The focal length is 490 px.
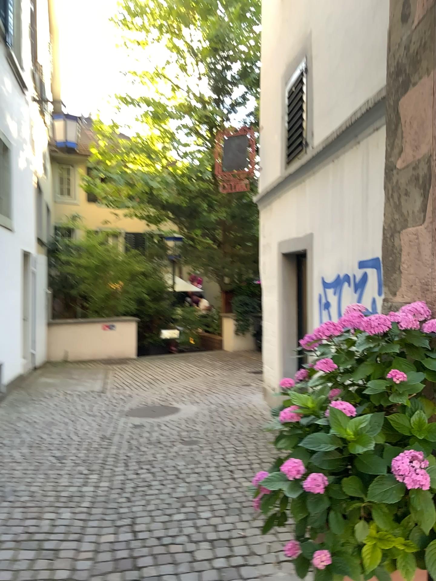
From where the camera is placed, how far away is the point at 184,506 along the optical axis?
10.4 ft

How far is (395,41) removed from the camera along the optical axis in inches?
89.2

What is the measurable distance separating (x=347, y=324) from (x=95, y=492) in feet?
8.01

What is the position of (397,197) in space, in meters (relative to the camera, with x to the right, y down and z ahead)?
(0.86, -0.41, 2.31)

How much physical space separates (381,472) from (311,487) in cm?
27

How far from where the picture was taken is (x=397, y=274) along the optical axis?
2.31 meters

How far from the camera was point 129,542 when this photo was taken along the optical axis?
273 centimetres

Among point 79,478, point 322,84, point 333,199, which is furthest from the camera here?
point 322,84

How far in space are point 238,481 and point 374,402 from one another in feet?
7.11

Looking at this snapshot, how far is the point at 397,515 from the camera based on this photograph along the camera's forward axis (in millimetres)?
1620

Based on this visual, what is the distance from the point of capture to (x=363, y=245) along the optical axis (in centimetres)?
349

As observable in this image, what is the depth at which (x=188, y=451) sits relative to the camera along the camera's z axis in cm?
432

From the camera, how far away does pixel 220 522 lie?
292cm

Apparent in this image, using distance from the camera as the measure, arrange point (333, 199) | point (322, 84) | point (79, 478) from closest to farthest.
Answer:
point (79, 478)
point (333, 199)
point (322, 84)

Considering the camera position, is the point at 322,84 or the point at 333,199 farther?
the point at 322,84

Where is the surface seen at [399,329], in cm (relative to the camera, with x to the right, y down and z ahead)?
(64, 16, 171)

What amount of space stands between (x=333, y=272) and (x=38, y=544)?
9.54 ft

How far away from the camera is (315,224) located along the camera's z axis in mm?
4680

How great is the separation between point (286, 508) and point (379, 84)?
263 cm

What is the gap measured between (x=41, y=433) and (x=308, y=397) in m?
3.72

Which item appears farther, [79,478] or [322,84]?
[322,84]

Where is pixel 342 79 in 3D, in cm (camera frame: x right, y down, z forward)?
(102, -165, 392)
